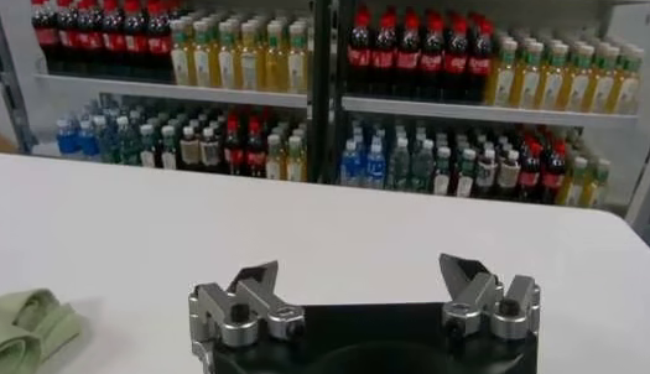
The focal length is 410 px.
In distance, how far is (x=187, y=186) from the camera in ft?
1.804

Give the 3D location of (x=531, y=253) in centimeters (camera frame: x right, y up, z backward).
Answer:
(22.9, -7.3, -44.0)

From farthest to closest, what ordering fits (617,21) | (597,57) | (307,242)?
(617,21)
(597,57)
(307,242)

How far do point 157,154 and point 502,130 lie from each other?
3.953ft

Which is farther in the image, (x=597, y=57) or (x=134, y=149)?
(x=134, y=149)

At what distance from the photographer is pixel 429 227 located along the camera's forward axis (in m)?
0.478

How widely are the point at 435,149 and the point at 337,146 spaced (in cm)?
32.4

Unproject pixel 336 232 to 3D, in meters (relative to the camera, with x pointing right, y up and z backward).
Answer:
(0.013, -0.051, -0.465)

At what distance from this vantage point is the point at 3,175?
0.562 metres

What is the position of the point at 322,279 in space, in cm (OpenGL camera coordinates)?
(-0.2, -8.8, -39.6)

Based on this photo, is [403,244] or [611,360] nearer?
[611,360]

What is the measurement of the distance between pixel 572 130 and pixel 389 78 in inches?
29.06

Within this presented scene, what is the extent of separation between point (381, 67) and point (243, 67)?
0.423 m

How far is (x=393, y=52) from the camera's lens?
1200mm

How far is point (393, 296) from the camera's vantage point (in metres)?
0.378

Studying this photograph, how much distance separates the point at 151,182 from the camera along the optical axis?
55.3cm

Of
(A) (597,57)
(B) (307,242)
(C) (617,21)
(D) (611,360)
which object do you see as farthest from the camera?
(C) (617,21)

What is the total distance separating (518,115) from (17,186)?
3.841 feet

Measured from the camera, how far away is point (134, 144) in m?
1.427

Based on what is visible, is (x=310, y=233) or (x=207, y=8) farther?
(x=207, y=8)

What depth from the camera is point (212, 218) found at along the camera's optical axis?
1.584ft

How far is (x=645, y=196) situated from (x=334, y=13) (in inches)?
38.26

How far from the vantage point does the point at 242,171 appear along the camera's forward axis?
1406 millimetres
